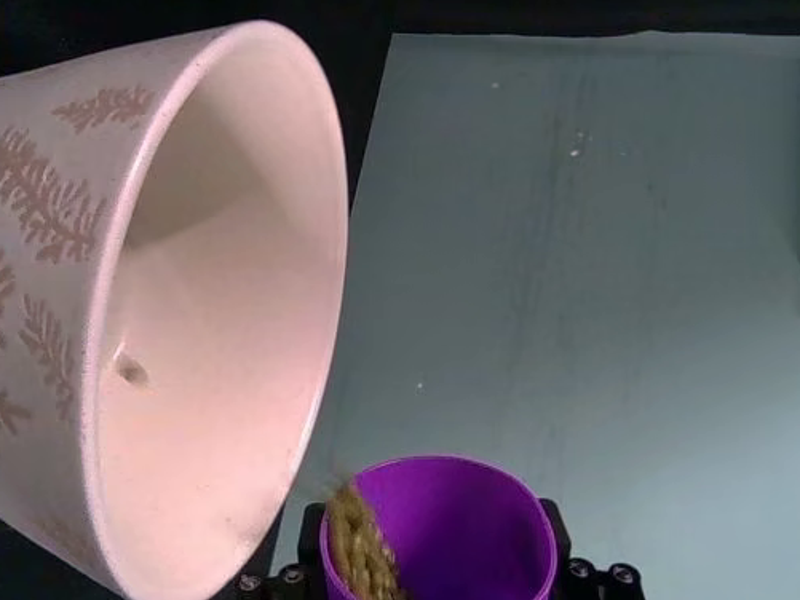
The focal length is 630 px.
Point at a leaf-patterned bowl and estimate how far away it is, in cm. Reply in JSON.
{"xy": [134, 311], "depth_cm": 20.8}
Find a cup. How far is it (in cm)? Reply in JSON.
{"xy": [436, 557], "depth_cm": 16.6}
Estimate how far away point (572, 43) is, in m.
0.840
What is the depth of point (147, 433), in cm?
18.8
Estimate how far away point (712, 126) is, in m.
0.783
